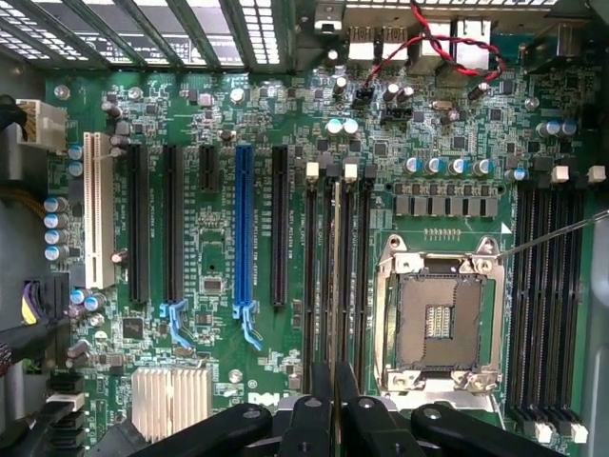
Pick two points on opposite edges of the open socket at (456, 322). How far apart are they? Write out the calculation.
Actual size ≈ 7.8 cm
Edge pixels: (374, 320), (502, 324)
Size in pixels = √((502 - 374)² + (324 - 320)²) = 128 px
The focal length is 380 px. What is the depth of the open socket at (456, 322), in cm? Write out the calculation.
Depth = focal length · actual size / size in pixels = 380 · 7.8 / 128 = 23.2 cm
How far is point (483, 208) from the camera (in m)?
0.22
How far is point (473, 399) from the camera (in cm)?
21.9
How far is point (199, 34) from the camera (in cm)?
17.2
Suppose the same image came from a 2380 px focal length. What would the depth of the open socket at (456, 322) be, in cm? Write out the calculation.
Depth = focal length · actual size / size in pixels = 2380 · 7.8 / 128 = 145.0 cm
